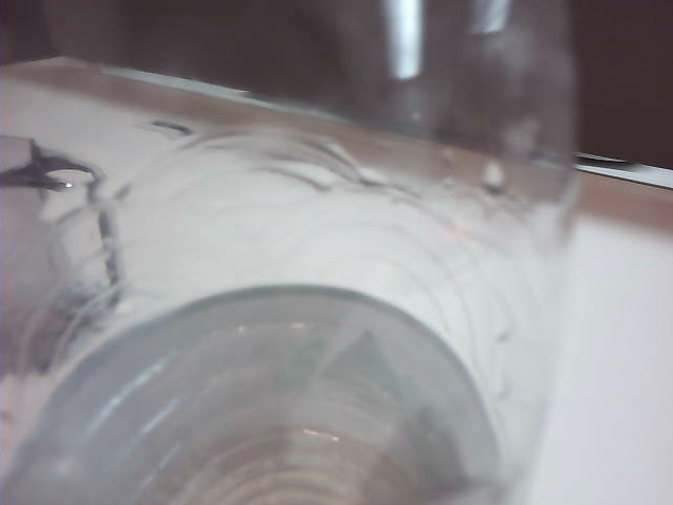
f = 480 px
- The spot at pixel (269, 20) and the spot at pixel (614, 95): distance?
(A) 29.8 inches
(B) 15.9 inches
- B
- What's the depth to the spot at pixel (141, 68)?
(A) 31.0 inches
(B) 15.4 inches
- A
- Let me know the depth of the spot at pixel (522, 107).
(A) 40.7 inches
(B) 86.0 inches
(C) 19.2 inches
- C
